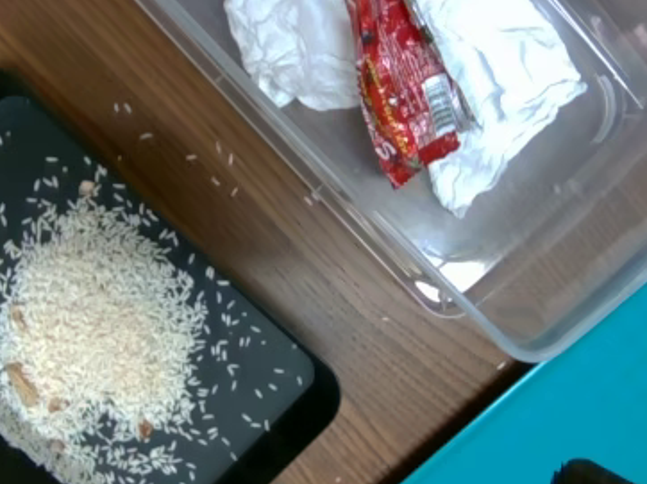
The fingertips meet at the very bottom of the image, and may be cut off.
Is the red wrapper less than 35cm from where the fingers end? yes
